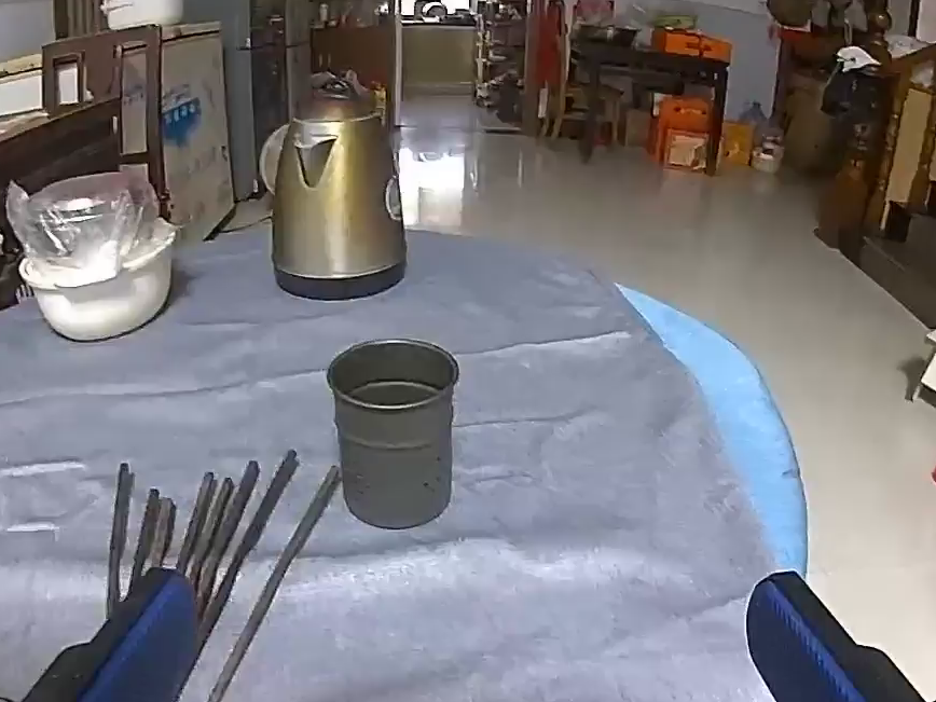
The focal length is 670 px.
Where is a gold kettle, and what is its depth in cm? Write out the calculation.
Pixel: (339, 244)
Opposite edges: (274, 190), (399, 190)
Apparent size = 399 - 274 = 125 px
Physical size ≈ 13.8 cm
Depth = focal length × physical size / apparent size = 670 × 13.8 / 125 = 74.0 cm
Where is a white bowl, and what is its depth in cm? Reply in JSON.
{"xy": [111, 306], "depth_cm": 61.0}
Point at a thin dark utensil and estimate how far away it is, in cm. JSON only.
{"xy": [327, 486], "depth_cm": 45.7}
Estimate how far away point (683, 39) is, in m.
3.541
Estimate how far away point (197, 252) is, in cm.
82.9
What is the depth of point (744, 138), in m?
4.093
